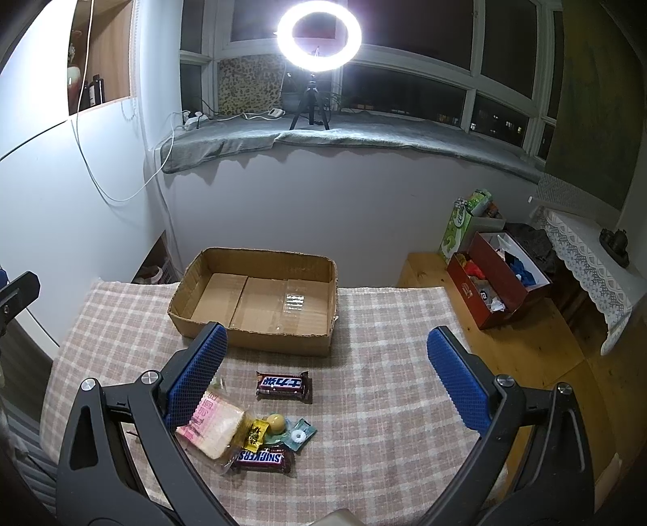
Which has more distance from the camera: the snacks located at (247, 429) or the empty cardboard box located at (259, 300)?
the empty cardboard box
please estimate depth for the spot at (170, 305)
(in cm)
33.4cm
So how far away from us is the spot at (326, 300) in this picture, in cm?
44.2cm
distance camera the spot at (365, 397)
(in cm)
30.9cm
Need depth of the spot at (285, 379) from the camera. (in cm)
30.9cm
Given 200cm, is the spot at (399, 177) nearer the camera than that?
yes
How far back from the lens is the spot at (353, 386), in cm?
32.4cm
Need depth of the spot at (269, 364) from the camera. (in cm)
34.4cm
